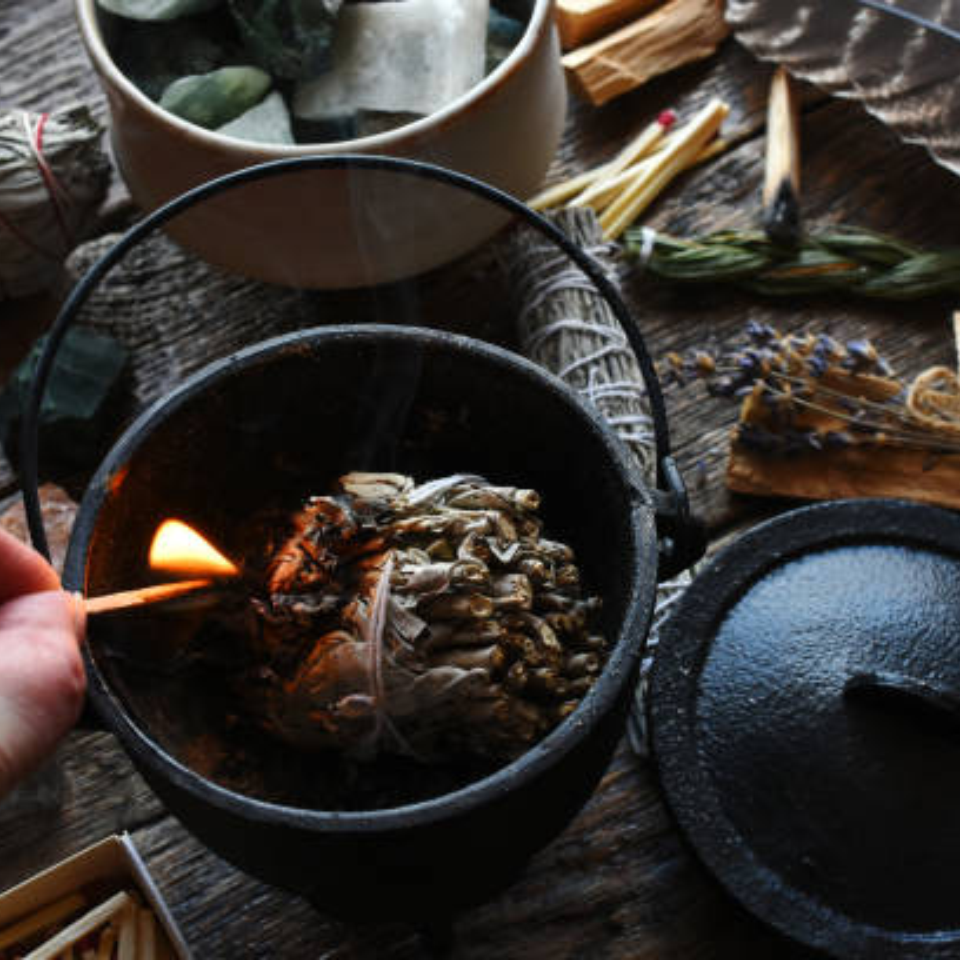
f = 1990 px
the white sage smudge stick at column 577, row 330 width, estimated (m): 0.024
the smoldering sage bundle at column 422, row 624 width estimate (m): 0.057
closer one (the smoldering sage bundle at column 422, row 624, the white sage smudge stick at column 577, row 330): smoldering sage bundle
